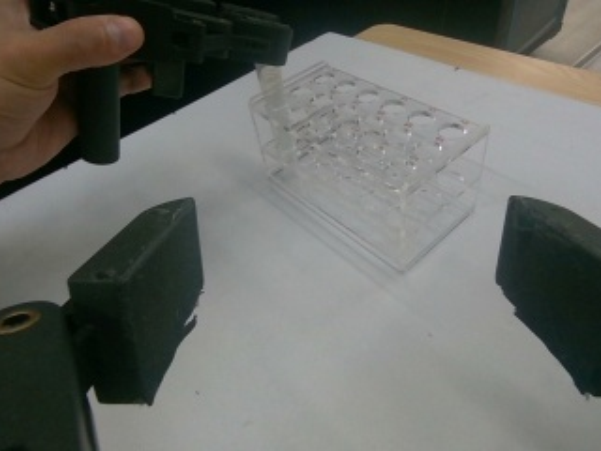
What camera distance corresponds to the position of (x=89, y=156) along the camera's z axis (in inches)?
10.53

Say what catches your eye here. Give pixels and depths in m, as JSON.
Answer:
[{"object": "rack", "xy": [374, 170], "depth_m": 0.238}, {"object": "tube", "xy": [271, 89], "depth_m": 0.285}]

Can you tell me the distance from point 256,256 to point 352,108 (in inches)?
4.97

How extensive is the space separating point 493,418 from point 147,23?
10.39 inches

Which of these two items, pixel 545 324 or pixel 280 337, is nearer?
pixel 545 324

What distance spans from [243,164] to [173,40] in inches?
6.60

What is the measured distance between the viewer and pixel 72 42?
197mm

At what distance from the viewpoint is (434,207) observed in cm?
26.0

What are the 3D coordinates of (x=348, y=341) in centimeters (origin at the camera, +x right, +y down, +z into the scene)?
(2.9, 6.8, 24.0)

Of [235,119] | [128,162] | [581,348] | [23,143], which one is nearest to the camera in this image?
[581,348]

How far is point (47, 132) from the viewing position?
243mm

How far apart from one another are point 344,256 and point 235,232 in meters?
0.089

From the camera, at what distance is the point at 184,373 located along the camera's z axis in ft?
0.803

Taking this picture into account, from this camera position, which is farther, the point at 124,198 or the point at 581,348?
the point at 124,198

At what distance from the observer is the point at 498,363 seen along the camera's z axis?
21.6cm

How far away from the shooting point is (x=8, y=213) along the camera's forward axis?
0.383 metres

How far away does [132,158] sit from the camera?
414mm

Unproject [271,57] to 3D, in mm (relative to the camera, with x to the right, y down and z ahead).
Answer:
(-18, -107, 259)
